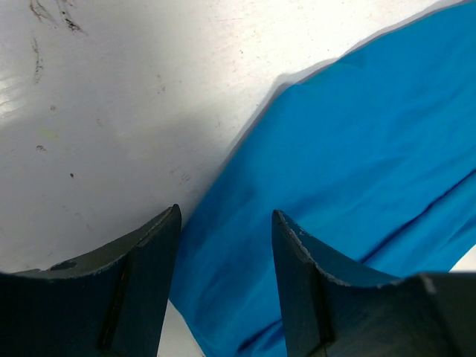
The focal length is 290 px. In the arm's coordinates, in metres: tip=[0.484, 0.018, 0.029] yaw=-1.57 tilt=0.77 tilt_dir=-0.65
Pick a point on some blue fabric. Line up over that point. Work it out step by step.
Blue fabric: pixel (362, 152)
Going straight down, the gripper lands at: (212, 205)
Offset right in the picture ≈ 0.122 m
Offset up in the picture ≈ 0.019 m
Picture right, in the arm's axes = (cos(yaw), sin(yaw)) = (cos(-1.57), sin(-1.57)) = (0.001, -1.000)
Picture up, in the arm's axes = (-sin(yaw), cos(yaw)) = (1.000, 0.001)
Move = offset right × picture right + offset up × picture up = 0.122 × (0.001, -1.000) + 0.019 × (1.000, 0.001) = (0.019, -0.122) m
New position = tip + move = (0.484, 0.018) + (0.019, -0.122) = (0.503, -0.104) m
Distance to move = √(0.019² + (-0.122)²) = 0.123 m
Lined up to begin with (within 0.02 m)? 0.123 ≥ 0.02, so no
